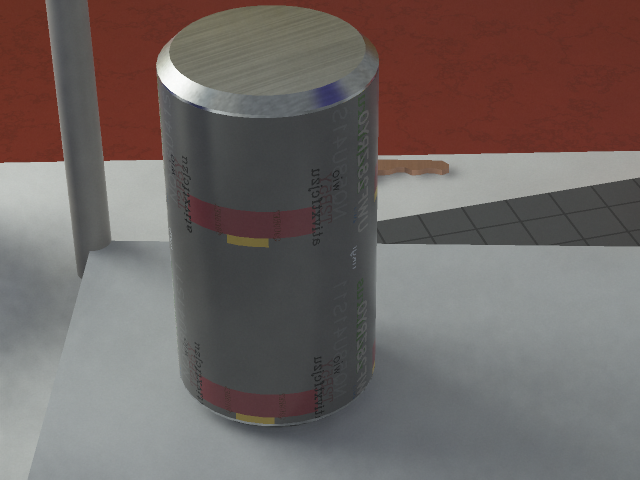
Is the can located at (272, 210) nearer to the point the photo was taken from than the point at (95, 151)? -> yes
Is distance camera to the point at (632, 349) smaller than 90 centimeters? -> yes
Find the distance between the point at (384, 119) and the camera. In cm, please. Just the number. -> 209.2
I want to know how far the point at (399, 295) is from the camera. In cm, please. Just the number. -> 56.7
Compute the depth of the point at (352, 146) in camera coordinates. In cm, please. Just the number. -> 45.7
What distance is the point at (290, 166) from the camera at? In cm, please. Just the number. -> 44.8
